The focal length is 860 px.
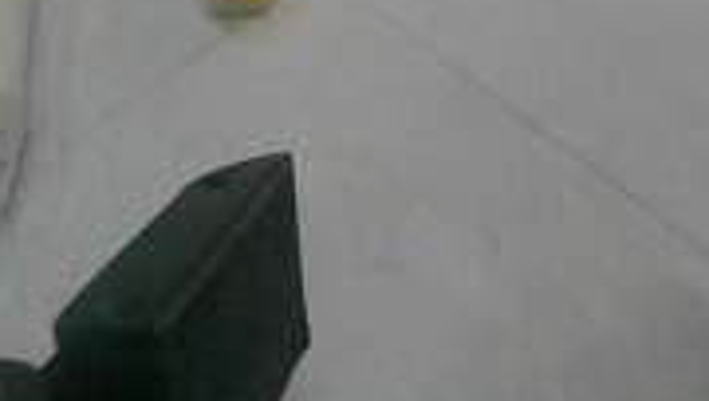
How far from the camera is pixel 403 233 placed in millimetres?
139

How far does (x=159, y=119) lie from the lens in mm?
157

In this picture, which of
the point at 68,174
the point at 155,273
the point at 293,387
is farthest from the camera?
the point at 68,174

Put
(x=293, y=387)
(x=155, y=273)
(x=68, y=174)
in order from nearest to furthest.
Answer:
(x=155, y=273) < (x=293, y=387) < (x=68, y=174)

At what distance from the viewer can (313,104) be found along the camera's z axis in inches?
6.07

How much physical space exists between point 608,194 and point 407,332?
40 millimetres

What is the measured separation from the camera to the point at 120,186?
15.1 centimetres

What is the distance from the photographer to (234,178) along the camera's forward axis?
0.094 m

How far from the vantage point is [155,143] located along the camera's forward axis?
0.155 meters

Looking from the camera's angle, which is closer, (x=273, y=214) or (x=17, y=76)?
(x=273, y=214)

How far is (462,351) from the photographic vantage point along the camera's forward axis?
0.127m

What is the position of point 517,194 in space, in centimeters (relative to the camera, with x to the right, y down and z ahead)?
(2.7, -0.1, 13.9)

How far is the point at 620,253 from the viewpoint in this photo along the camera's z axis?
131 mm

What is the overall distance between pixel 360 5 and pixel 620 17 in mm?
49

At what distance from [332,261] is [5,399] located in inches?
2.84

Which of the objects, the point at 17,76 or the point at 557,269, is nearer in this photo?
the point at 557,269

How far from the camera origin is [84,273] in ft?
0.472

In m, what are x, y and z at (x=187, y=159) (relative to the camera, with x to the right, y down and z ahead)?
(-0.027, -0.007, 0.152)

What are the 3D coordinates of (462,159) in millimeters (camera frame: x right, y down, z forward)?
(19, -7, 144)

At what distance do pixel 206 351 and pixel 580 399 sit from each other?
0.213ft

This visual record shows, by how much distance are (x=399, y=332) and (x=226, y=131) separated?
0.049 metres

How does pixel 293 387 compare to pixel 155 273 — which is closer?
pixel 155 273

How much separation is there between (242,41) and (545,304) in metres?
0.076
